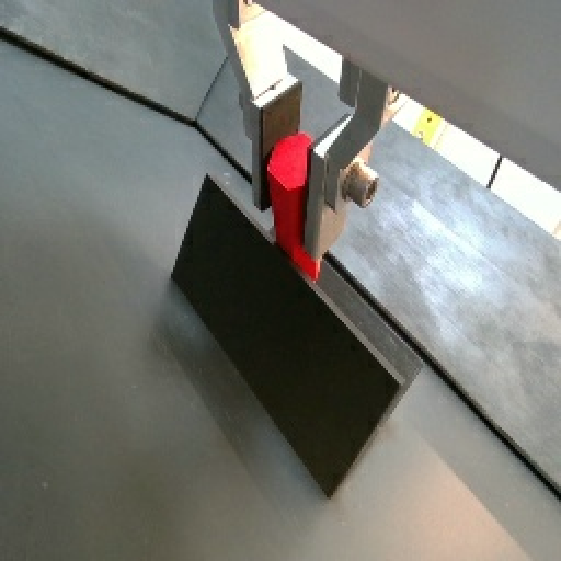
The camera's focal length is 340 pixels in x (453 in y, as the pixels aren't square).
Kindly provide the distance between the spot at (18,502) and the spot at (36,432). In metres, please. Around 0.016 m, point to point.
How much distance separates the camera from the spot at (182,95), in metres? About 0.478 m from the camera.
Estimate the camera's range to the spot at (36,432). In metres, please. It's 0.096 m away.
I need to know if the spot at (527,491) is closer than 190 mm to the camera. No
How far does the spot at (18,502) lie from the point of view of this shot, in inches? Around 3.3 in.
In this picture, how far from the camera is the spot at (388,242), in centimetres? Approximately 39.1 cm.
